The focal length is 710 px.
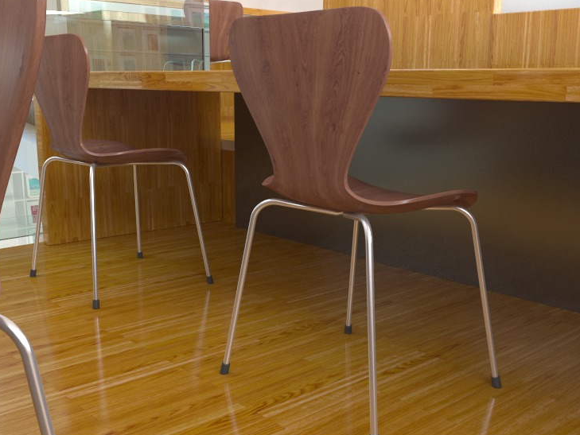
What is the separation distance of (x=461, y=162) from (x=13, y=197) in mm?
1530

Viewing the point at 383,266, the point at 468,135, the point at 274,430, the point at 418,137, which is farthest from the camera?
the point at 383,266

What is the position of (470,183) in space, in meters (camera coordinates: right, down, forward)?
(0.52, -0.10, 2.03)

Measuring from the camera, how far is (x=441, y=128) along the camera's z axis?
208cm

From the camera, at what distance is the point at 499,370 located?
1.45m

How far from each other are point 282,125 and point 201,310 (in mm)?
754

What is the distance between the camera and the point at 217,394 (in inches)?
52.7

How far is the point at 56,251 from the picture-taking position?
2.46 m

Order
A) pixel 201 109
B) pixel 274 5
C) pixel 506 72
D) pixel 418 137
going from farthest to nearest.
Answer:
pixel 274 5 > pixel 201 109 > pixel 418 137 > pixel 506 72

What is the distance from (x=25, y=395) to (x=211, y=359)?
37cm

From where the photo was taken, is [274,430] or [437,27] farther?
[437,27]

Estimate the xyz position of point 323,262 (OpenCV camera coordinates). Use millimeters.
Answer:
(111, 148, 2341)

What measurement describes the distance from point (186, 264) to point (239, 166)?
0.67 m

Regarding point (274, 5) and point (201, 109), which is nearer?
point (201, 109)

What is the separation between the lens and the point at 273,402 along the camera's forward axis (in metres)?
1.30

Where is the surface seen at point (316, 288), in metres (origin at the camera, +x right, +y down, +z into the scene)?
(0.08, 0.21, 2.04)

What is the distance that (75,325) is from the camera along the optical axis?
172 cm

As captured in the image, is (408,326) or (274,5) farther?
(274,5)

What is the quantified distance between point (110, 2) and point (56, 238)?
1503mm

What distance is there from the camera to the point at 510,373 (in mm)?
1434

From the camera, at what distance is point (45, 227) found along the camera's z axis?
2.55 m

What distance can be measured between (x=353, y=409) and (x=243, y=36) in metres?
0.70

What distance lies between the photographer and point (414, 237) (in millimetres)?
2208
